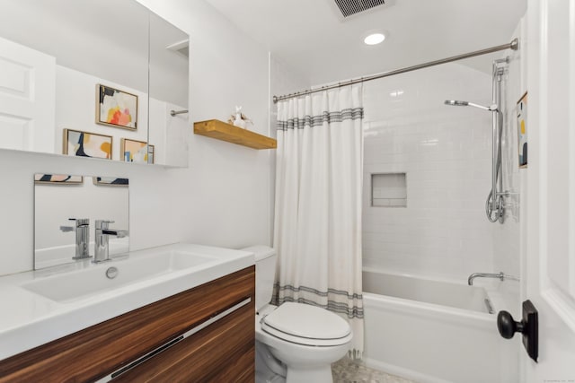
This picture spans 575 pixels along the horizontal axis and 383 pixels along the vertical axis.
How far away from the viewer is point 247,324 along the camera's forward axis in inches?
50.2

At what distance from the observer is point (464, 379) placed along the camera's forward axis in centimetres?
166

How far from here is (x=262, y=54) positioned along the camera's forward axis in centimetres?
222

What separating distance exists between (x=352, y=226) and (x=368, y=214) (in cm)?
92

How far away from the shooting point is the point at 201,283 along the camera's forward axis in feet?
3.35

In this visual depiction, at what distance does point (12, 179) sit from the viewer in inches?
38.1

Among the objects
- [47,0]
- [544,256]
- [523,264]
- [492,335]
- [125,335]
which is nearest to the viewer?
[544,256]

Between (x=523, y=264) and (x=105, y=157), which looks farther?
(x=105, y=157)

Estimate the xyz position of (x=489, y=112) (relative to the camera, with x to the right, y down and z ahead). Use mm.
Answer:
(1695, -664, 2273)

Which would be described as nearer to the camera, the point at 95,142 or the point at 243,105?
the point at 95,142

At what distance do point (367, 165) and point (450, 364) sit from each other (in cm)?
175

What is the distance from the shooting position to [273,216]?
2342mm

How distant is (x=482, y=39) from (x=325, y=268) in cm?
197

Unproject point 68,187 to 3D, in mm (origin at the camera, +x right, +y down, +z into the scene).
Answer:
(-900, -18, 1112)

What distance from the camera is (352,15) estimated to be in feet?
5.76

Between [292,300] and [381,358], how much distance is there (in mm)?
727

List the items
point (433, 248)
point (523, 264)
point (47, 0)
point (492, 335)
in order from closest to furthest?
point (523, 264) → point (47, 0) → point (492, 335) → point (433, 248)

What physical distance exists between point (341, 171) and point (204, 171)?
96cm

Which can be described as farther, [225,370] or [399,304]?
[399,304]

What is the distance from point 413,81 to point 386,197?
3.73ft

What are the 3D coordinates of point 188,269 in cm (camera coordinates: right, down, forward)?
(-37, 29, 101)

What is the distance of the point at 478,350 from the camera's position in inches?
63.9

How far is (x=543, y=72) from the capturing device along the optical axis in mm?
490
